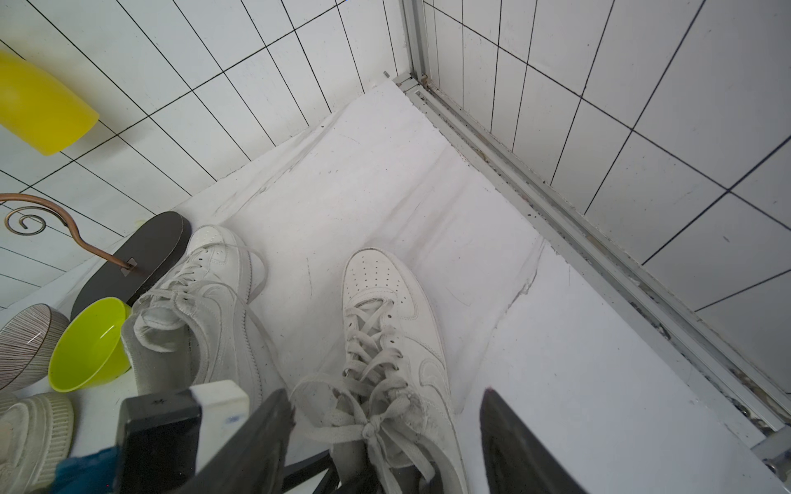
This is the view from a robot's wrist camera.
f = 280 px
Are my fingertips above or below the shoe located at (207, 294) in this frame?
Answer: In the frame, the fingertips are below the shoe located at (207, 294).
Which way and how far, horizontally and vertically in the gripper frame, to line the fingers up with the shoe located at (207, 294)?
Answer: It's 0.213 metres left and 0.105 metres down in the gripper's frame.
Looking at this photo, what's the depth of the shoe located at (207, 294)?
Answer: Roughly 0.329 metres.
